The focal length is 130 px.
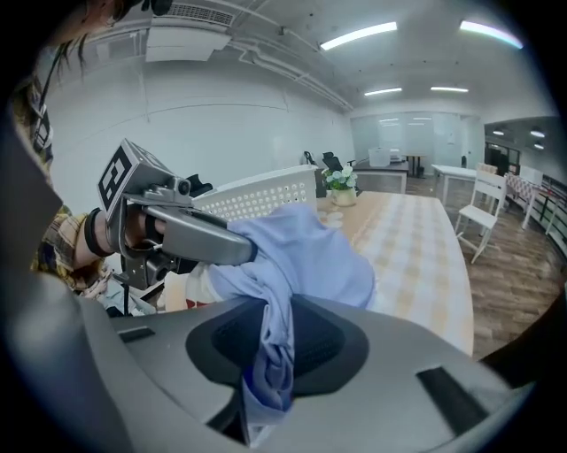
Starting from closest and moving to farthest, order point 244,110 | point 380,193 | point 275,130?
point 380,193 → point 244,110 → point 275,130

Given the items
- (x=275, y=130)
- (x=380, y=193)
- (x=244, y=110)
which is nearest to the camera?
(x=380, y=193)

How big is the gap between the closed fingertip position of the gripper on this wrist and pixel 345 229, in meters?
0.372

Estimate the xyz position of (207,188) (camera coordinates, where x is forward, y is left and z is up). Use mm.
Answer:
(1207, 777, 377)

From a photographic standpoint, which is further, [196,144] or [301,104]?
[301,104]

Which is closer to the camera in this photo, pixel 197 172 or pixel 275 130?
pixel 197 172

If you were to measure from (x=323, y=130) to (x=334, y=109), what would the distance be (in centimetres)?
137.5

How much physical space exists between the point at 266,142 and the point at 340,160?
2.907 metres

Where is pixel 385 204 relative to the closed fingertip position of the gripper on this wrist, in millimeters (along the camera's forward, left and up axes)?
(385, -444, 142)

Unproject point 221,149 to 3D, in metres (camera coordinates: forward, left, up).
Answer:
(1.572, 0.857, 1.030)

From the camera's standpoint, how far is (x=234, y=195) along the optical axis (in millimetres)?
286

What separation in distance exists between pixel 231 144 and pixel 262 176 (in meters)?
1.652

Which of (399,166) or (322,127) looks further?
(322,127)

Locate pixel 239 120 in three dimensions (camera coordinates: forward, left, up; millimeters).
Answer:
(1634, 677, 1571)

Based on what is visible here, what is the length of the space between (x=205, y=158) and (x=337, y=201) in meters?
1.697

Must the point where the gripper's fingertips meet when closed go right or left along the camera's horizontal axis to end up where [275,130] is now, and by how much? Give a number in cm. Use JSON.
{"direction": "left", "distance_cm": 16.8}

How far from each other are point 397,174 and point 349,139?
428.8cm

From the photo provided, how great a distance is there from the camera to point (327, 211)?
56.4cm

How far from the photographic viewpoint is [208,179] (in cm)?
154.0

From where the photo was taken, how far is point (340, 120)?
12.117ft

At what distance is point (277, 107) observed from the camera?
2.024 metres

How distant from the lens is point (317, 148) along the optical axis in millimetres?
2998

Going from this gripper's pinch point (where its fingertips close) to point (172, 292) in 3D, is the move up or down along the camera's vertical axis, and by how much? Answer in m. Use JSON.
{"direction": "down", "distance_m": 0.152}

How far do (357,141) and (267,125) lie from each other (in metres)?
4.132

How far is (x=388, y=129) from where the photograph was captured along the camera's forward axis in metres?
3.267

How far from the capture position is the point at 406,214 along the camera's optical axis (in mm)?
389

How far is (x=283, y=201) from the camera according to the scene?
29.0cm
